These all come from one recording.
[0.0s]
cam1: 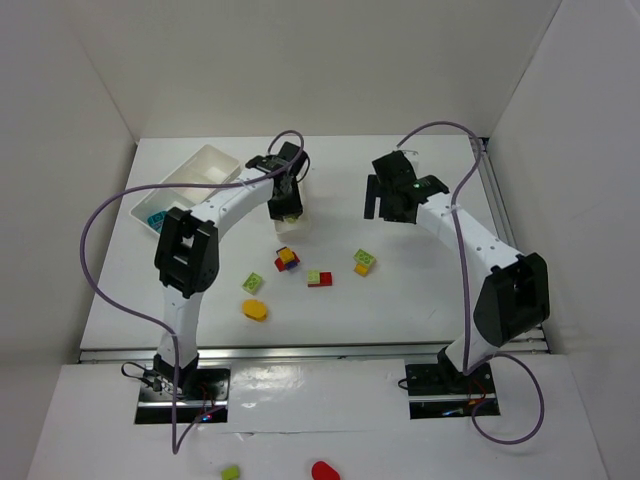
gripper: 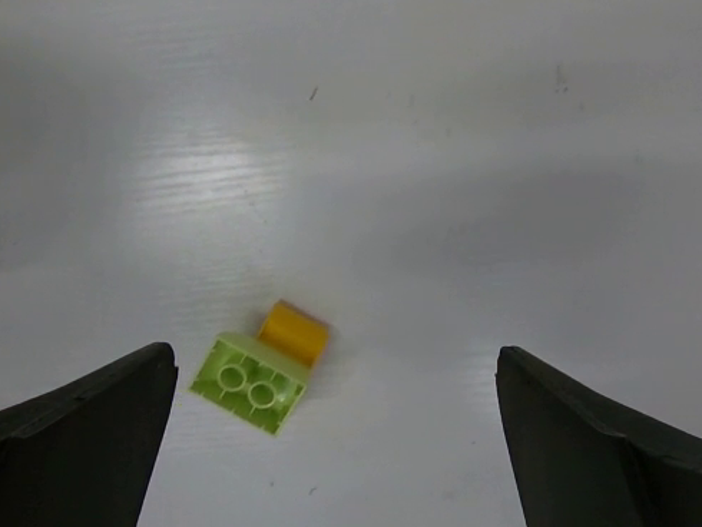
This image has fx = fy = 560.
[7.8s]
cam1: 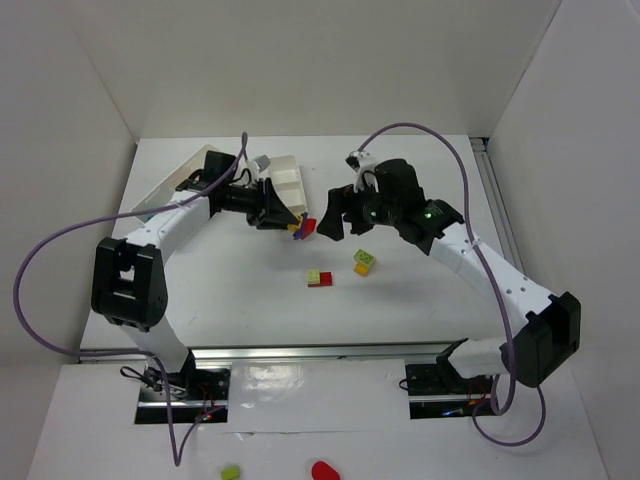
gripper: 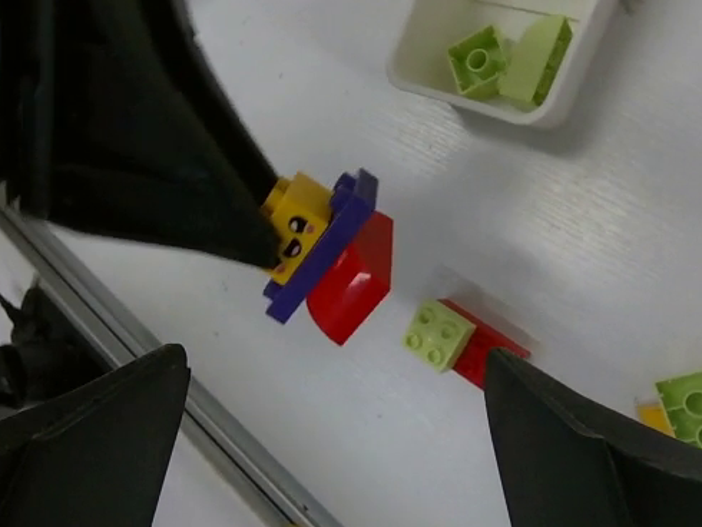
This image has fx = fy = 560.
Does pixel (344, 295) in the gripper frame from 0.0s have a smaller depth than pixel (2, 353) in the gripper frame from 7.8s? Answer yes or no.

yes

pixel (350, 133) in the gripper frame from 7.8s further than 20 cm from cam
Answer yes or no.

yes

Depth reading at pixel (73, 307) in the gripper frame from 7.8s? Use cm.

54.5

